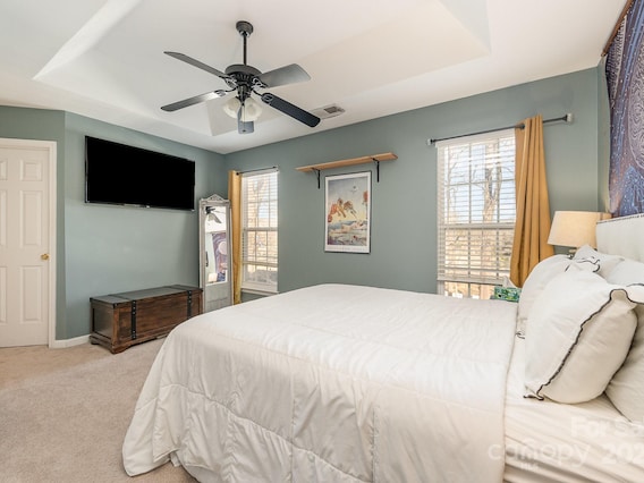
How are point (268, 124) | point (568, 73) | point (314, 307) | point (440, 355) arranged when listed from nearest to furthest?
point (440, 355) → point (314, 307) → point (568, 73) → point (268, 124)

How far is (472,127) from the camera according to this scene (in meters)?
3.05

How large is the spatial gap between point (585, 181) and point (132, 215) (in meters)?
4.82

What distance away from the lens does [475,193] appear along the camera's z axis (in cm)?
307

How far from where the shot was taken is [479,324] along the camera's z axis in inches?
65.8

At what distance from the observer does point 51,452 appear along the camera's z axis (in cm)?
180

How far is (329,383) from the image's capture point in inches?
44.3

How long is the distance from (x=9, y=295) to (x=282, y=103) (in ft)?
12.0

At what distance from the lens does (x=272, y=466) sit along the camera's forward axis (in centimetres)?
125

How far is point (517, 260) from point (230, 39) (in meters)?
2.97

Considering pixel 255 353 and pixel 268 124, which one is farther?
pixel 268 124

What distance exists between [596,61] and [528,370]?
2788mm

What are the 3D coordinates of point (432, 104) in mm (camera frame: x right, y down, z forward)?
(1159, -1429, 3277)

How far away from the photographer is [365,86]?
2917mm

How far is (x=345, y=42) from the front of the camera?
2.48 metres

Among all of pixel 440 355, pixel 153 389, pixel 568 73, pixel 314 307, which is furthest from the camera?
pixel 568 73

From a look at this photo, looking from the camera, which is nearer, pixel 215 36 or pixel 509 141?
pixel 215 36

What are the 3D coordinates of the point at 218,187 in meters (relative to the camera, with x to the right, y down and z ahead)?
(-1.67, -0.87, 5.09)

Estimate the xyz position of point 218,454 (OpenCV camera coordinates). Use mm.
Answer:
(-476, 979, 1456)

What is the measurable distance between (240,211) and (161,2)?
3079mm

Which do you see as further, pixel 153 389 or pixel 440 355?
pixel 153 389

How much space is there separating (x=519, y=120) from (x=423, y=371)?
2742mm

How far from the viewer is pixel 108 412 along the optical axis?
2213 mm
